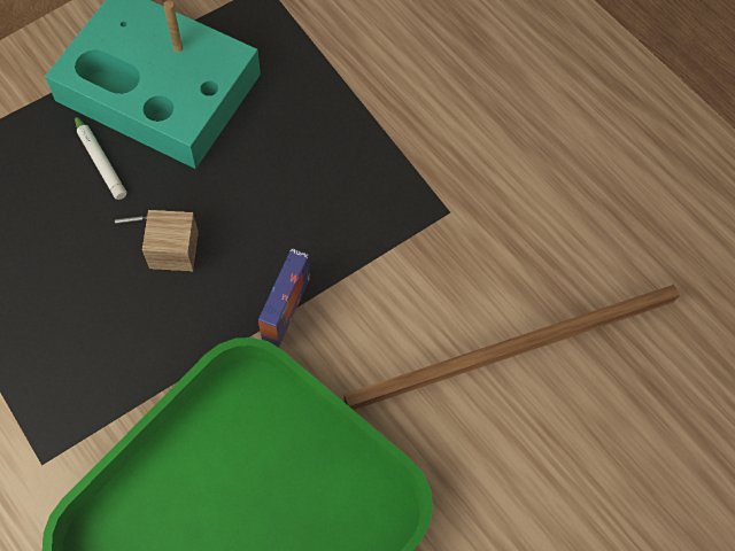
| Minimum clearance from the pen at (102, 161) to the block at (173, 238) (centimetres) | 3.9 |
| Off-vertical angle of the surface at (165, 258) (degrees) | 0 |
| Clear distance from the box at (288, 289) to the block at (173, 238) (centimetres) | 7.3 |
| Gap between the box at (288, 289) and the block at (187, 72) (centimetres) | 12.4 |
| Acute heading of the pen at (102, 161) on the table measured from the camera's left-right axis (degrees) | 58 |
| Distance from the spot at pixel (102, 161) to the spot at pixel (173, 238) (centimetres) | 10.7 |
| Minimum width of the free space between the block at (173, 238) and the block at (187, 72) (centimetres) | 5.8 |
